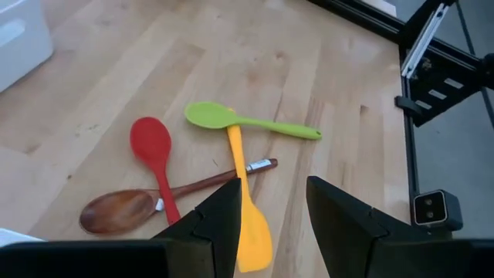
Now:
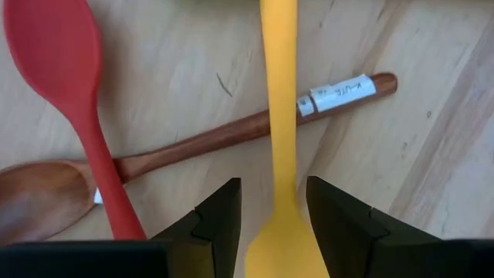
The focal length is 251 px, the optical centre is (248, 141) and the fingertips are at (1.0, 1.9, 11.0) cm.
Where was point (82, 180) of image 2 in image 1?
[150, 198]
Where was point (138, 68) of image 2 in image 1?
[179, 155]
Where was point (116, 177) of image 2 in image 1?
[171, 196]
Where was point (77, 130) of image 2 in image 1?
[156, 174]
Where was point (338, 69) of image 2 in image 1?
[257, 157]
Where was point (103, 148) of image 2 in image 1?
[166, 182]
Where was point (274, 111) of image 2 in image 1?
[238, 167]
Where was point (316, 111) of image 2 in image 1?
[252, 169]
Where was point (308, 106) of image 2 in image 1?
[249, 168]
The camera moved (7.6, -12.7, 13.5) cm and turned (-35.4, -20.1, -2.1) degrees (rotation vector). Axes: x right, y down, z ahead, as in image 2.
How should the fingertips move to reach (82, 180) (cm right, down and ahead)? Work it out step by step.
Match in image 1: (150, 198)
Lens distortion: small
Corrected for the turn = (150, 198) rotated by (35.4, 20.1, 2.1) degrees = (243, 34)
Shift in x = 243 - 82 = 161 px
Pixels from centre = 243 - 248 = -5 px
Depth = (focal length * move right - pixels from centre * move ahead) / shift = (251 * 7.6 - (-5) * 13.5) / 161 = (1907.6 - (-67.5)) / 161 = 1975.1 / 161 = 12.3 cm
Right of the camera = (x - centre x) * depth / focal length = (82 - 248) * 12.3 / 251 = -8.1 cm
Down from the camera = (y - centre y) * depth / focal length = (180 - 141) * 12.3 / 251 = 1.9 cm
From the fingertips = (right, down, depth) - fingertips = (-8.1, 1.9, 12.3) - (1.0, 1.9, 11.0) = (-9.1, 0.0, 1.3) cm
Is that point where the fingertips would close? no
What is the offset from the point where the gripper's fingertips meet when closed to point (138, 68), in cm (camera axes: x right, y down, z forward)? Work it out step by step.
Match in image 1: (179, 155)
Lens distortion: small
Corrected for the turn = (179, 155) rotated by (35.4, 20.1, 2.1) degrees = (270, -18)
Shift in x = 270 - 138 = 132 px
Pixels from centre = 270 - 248 = 22 px
Depth = (focal length * move right - pixels from centre * move ahead) / shift = (251 * 7.6 - 22 * 13.5) / 132 = (1907.6 - 297) / 132 = 1610.6 / 132 = 12.2 cm
Right of the camera = (x - centre x) * depth / focal length = (138 - 248) * 12.2 / 251 = -5.3 cm
Down from the camera = (y - centre y) * depth / focal length = (68 - 141) * 12.2 / 251 = -3.5 cm
From the fingertips = (right, down, depth) - fingertips = (-5.3, -3.5, 12.2) - (1.0, 1.9, 11.0) = (-6.3, -5.4, 1.2) cm
Is that point where the fingertips would close? no
